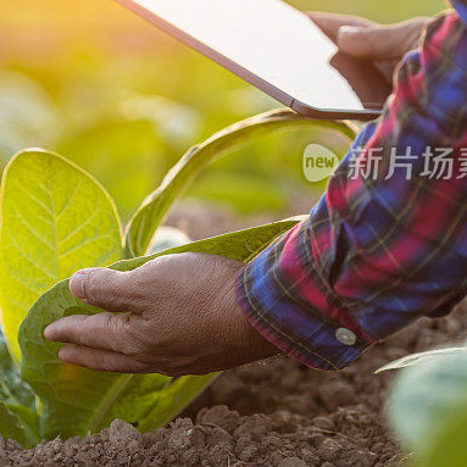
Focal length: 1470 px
Q: How long is the shirt cuff near (298, 307) in reality?
(A) 10.5 centimetres
(B) 18.2 centimetres
A: A
